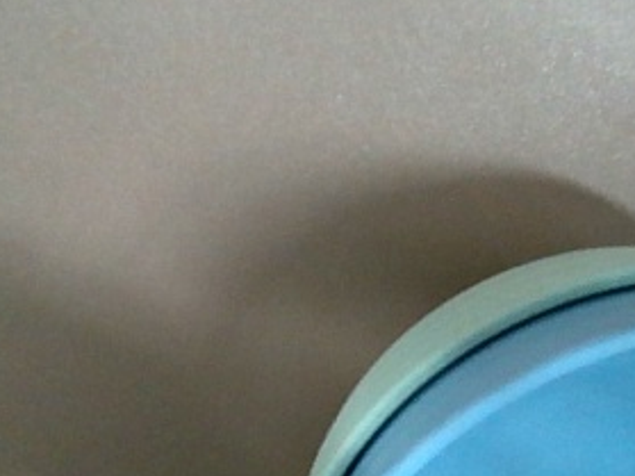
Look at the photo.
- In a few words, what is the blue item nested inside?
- A pale green bowl
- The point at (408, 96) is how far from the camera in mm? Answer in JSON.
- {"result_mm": 183}
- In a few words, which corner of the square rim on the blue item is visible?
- None; the rim is curved
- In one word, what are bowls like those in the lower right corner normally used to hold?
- Food
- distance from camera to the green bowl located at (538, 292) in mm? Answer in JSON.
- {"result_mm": 149}
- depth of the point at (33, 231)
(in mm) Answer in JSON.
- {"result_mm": 185}
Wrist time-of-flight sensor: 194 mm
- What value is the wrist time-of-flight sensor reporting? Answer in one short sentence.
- The wrist time-of-flight sensor reads 194 mm.
